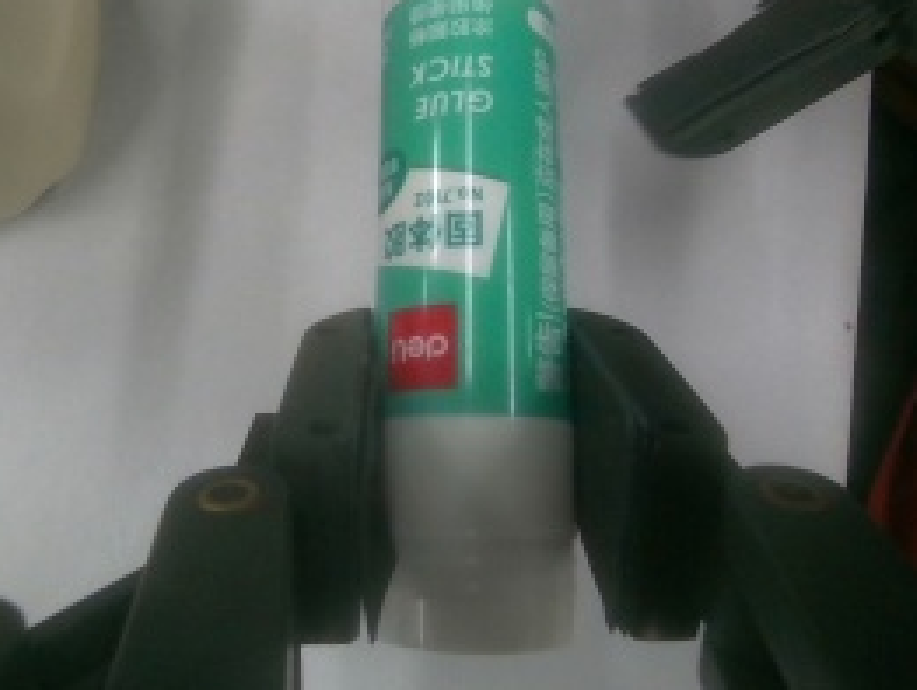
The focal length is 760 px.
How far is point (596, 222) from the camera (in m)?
0.18
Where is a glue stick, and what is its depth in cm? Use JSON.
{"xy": [470, 316], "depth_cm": 8.1}
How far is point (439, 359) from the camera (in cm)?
8.1
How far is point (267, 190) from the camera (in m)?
0.17
